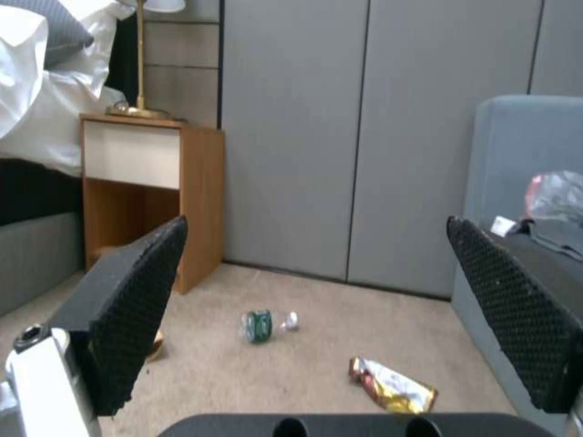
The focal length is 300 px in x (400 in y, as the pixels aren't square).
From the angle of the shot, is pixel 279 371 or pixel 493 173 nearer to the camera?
pixel 279 371

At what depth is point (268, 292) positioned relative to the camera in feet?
3.698

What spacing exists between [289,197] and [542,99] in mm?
885

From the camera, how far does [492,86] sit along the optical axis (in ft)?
3.385

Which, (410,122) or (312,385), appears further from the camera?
(410,122)

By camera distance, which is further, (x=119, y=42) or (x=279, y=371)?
(x=119, y=42)

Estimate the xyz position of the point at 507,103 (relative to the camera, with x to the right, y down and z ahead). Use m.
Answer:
(0.673, -0.265, 0.901)

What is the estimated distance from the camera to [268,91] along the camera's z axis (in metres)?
1.198

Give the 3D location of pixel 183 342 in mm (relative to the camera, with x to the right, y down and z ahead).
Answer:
(-291, 255, 794)

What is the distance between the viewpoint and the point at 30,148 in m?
0.837

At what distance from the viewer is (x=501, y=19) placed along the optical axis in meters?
0.995

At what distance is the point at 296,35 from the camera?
1139 mm

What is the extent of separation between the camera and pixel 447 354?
856 millimetres

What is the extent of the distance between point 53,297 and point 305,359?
80.1 centimetres

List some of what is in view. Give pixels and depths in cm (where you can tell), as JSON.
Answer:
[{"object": "foil-like wrapper", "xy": [392, 385], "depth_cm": 62.2}, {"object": "clear ribbed bottle", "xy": [268, 323]}]

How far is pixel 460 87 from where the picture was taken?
41.50 inches

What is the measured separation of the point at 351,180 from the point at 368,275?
12.27 inches

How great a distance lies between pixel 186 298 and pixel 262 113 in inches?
24.35
